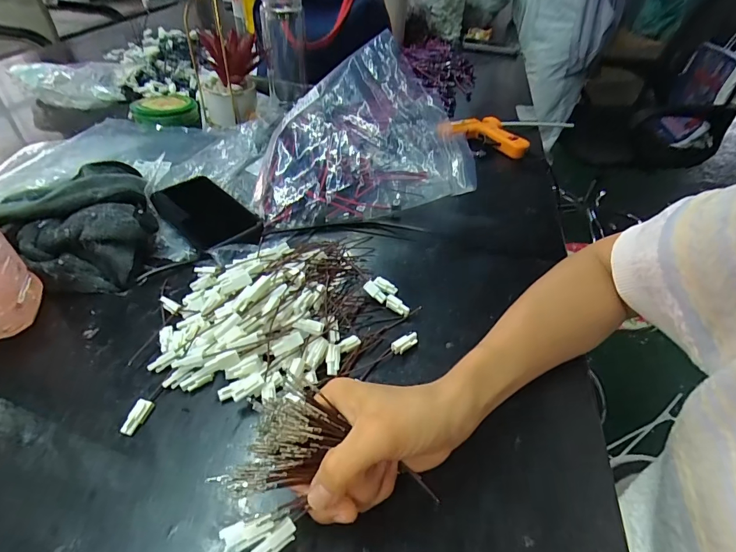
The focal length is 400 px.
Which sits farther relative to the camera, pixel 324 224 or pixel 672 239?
pixel 324 224

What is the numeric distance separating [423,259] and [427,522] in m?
0.26

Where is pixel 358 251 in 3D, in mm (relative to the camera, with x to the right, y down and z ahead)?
(-10, -28, 447)

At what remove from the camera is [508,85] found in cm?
99.1

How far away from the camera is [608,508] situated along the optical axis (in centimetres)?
27.1

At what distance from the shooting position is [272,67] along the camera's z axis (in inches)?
27.62

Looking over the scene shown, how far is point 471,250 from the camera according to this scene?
461mm

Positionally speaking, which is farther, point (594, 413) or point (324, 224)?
point (324, 224)

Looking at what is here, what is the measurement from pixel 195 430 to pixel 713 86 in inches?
69.08

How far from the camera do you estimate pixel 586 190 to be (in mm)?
1758

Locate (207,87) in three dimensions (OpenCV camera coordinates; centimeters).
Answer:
(-26.2, -30.8, 65.4)

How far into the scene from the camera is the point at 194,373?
0.32 metres

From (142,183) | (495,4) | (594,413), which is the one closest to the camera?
(594,413)

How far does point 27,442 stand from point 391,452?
0.869 ft

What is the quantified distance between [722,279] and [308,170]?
39.2cm

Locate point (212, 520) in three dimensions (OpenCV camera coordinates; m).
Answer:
(-0.099, 0.155, 0.253)

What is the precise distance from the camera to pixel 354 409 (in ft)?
0.79

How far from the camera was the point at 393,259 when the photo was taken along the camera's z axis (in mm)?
443

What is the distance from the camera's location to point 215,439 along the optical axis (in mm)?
290

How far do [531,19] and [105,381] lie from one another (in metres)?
1.43

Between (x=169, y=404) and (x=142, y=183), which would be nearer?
(x=169, y=404)

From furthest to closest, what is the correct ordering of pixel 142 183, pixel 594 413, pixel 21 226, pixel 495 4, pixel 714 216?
1. pixel 495 4
2. pixel 142 183
3. pixel 21 226
4. pixel 594 413
5. pixel 714 216

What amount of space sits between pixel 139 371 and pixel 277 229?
8.47 inches
